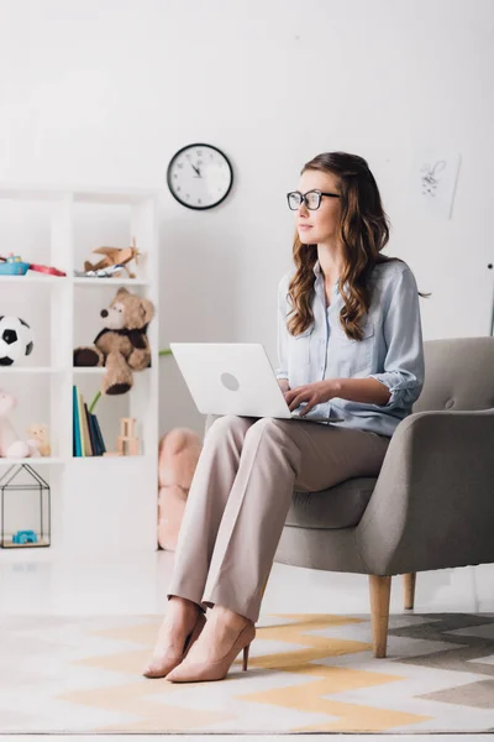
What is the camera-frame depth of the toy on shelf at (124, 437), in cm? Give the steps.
Opposite edges: (124, 417), (124, 456)
Physical size parallel to the image plane: about 14.5 cm
Size in pixels = 456 - 417 = 39 px
Focal length: about 1190 px
Distance from the camera = focal length * physical size / size in pixels = 1190 * 14.5 / 39 = 442.4 cm
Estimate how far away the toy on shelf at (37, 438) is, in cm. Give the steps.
Opposite edges: (37, 423), (41, 456)
Physical size parallel to the image plane: about 12.1 cm
Size in pixels = sqrt((41 - 37)^2 + (456 - 423)^2) = 33 px
Distance from the camera = focal length * physical size / size in pixels = 1190 * 12.1 / 33 = 436.3 cm
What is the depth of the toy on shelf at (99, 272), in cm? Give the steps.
Opposite edges: (75, 276), (124, 269)
Physical size parallel to the image plane: about 17.9 cm
Size in pixels = sqrt((124 - 75)^2 + (276 - 269)^2) = 49 px
Distance from the camera = focal length * physical size / size in pixels = 1190 * 17.9 / 49 = 434.7 cm
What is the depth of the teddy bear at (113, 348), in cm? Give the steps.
Opposite edges: (154, 309), (101, 389)
Physical size parallel to the image plane: about 34.6 cm
Size in pixels = sqrt((154 - 101)^2 + (389 - 309)^2) = 96 px
Distance from the camera = focal length * physical size / size in pixels = 1190 * 34.6 / 96 = 428.9 cm
